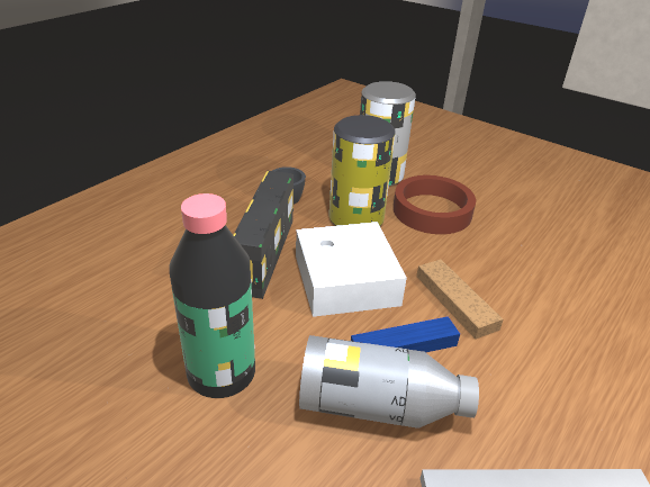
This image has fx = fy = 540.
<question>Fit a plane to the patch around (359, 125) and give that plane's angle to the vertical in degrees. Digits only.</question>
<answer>90</answer>
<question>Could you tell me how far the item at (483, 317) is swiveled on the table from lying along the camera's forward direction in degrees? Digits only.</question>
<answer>28</answer>
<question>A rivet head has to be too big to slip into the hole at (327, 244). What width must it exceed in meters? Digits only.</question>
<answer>0.014</answer>
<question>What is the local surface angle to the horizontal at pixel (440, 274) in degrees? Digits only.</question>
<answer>0</answer>
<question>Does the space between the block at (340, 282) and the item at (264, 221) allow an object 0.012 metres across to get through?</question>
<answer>yes</answer>
